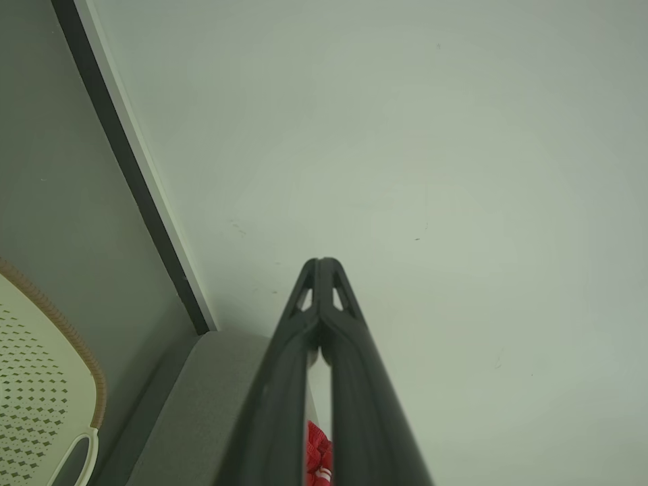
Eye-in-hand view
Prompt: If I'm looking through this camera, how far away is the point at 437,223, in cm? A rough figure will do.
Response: I'd estimate 50 cm.

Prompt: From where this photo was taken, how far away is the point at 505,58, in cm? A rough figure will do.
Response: It's about 40 cm away.

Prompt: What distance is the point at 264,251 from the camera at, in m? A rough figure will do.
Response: 0.57 m or so.

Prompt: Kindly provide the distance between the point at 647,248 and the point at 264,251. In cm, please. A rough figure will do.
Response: My estimate is 62 cm.

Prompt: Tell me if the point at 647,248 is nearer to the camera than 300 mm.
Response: no

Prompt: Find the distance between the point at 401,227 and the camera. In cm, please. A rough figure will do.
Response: It's roughly 51 cm from the lens.

